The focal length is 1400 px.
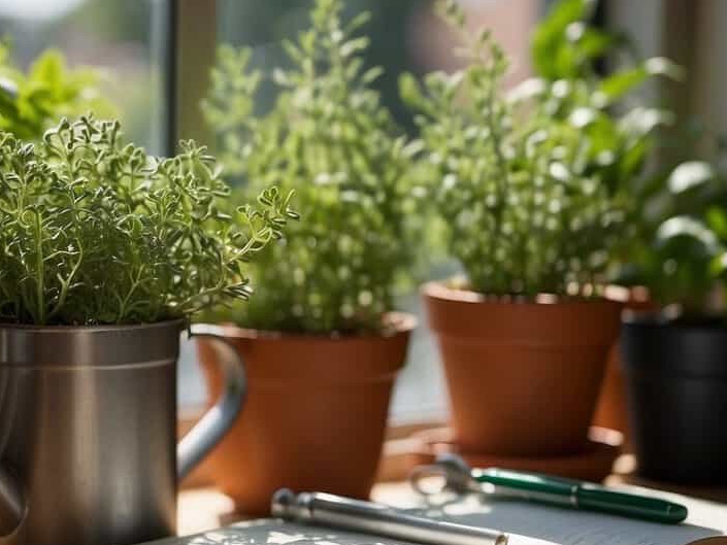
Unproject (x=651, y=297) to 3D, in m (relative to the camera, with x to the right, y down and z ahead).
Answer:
(0.29, 0.03, 1.44)

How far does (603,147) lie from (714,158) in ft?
1.07

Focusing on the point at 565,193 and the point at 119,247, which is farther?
the point at 565,193

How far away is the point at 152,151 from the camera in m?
1.32

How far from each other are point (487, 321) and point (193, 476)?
30 centimetres

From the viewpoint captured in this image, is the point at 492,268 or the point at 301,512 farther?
the point at 492,268

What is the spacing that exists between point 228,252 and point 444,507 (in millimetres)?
270

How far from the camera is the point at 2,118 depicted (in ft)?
3.19

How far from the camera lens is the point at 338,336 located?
3.77 ft

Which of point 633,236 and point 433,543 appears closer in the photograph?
point 433,543

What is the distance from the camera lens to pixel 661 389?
51.1 inches

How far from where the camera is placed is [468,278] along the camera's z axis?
1283 mm

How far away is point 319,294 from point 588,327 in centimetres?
25

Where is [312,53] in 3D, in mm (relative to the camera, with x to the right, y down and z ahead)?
(-41, -178, 1139)

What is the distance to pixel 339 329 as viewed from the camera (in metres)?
1.18

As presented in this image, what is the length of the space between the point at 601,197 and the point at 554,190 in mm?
53

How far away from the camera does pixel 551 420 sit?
1.25 metres

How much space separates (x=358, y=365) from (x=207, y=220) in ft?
0.73

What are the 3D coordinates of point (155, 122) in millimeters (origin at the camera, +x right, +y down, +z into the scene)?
(-198, -143, 1324)

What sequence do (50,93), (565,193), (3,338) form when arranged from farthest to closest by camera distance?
(565,193) → (50,93) → (3,338)

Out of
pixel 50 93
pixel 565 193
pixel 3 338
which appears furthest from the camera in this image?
pixel 565 193

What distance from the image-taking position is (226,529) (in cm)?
95

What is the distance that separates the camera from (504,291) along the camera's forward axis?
49.8 inches
